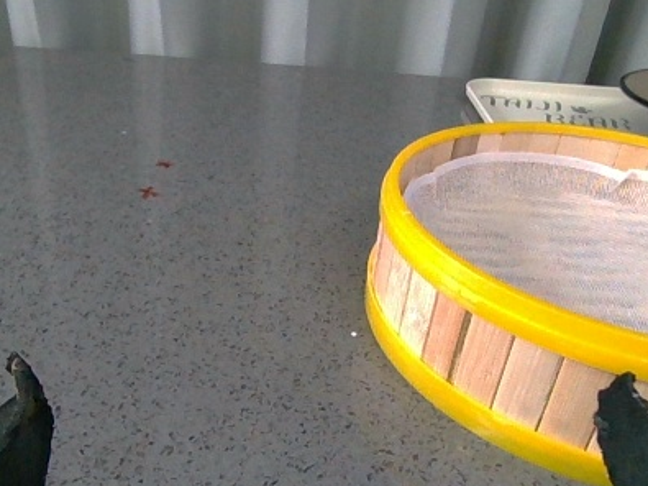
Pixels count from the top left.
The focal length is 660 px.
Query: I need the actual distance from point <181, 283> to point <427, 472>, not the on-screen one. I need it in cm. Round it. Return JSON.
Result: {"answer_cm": 16}
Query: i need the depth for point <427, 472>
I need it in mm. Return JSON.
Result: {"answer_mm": 245}
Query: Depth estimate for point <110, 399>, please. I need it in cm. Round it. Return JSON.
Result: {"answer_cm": 26}
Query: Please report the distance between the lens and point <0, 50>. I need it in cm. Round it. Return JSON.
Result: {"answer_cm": 74}
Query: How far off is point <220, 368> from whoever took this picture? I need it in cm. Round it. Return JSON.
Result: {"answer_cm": 28}
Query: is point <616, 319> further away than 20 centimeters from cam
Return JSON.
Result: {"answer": true}
